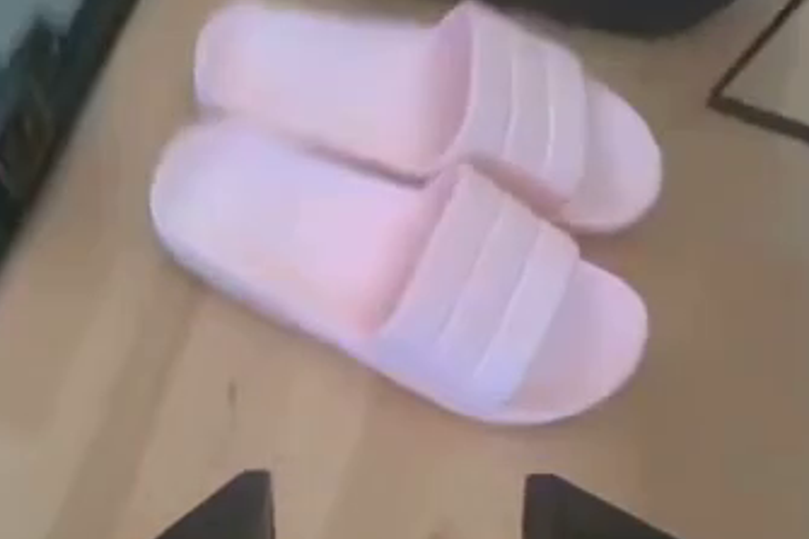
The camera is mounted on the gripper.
Checking: how far is the strap located at (464, 329) from the pink slide located at (426, 276), in metres? Answer in JSON.
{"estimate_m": 0.029}
Looking at the picture, what's the actual width of the pink slide located at (426, 276), in metres? Answer in JSON.
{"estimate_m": 0.099}
Let's figure out how wide the strap located at (464, 329) is. (in metres) Answer in JSON.
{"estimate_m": 0.069}
Measure the pink slide located at (426, 276) for me, longest side. (in metres) Answer in JSON.
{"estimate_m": 0.246}
